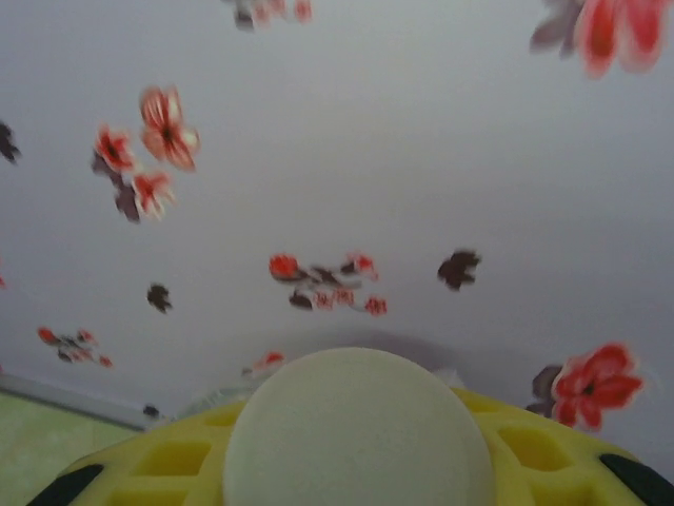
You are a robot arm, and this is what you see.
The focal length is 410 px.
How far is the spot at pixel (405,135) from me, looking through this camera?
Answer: 12.0 in
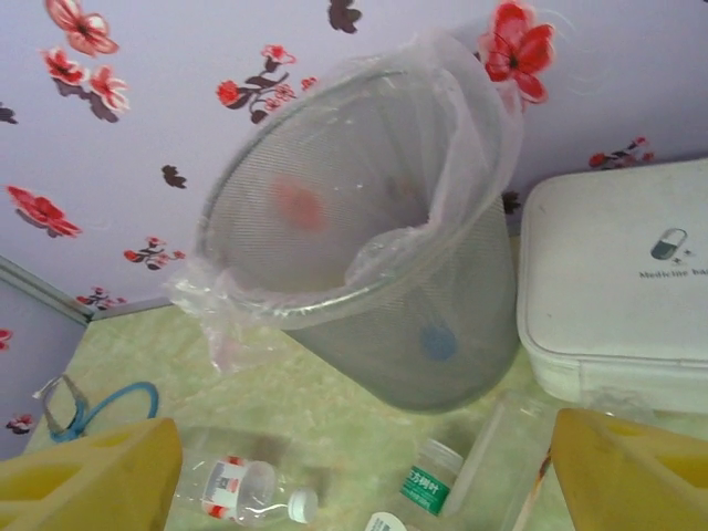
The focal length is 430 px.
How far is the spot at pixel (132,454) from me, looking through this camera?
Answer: 3.0 in
